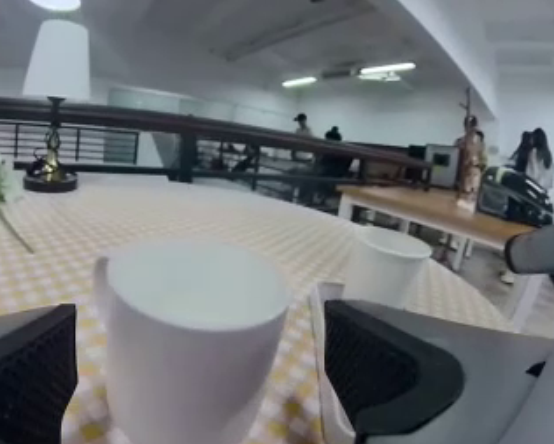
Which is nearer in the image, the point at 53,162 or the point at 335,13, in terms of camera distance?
the point at 53,162

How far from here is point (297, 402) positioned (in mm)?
155

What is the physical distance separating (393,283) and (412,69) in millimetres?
6023

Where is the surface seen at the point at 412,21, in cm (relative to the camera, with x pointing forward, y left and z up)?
(179.2, -120.0, 151.5)

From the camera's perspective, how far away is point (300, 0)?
3207mm

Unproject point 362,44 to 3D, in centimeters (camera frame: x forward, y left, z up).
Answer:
(430.0, -171.2, 308.6)

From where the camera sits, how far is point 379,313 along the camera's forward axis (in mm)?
79

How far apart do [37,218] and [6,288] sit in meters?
0.197

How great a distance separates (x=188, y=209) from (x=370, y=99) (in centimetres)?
594.8

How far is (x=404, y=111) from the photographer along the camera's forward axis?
5079mm

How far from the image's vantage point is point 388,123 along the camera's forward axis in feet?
17.370

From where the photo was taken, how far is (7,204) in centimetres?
29.3

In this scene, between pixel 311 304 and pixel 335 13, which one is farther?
pixel 335 13

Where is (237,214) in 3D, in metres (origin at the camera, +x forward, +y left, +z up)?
(0.552, 0.080, 0.014)

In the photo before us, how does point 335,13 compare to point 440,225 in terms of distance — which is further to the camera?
point 335,13

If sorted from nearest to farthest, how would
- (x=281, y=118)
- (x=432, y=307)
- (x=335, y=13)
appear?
(x=432, y=307), (x=335, y=13), (x=281, y=118)

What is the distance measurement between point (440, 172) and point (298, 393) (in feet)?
10.589

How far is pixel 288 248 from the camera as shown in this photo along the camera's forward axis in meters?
0.422

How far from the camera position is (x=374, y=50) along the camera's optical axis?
175.11 inches

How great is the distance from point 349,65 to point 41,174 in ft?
19.560

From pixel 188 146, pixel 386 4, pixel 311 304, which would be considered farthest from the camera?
pixel 386 4

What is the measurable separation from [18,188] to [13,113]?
48.2cm

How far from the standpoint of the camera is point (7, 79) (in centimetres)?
239.9
